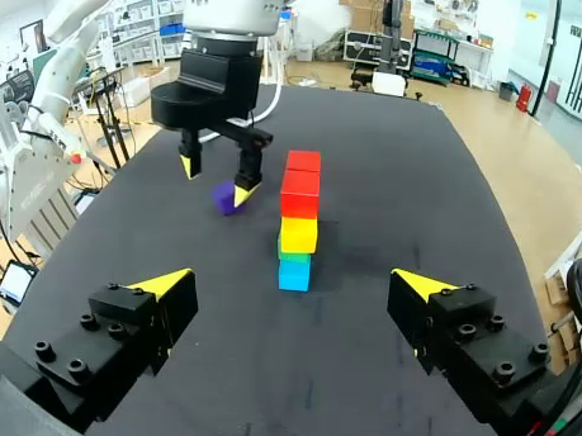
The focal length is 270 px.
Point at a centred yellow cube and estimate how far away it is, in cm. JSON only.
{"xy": [298, 232], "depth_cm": 22.7}
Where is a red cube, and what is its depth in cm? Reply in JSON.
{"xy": [301, 185], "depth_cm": 22.1}
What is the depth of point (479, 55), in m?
3.335
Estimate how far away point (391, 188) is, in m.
0.402
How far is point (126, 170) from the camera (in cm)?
41.2
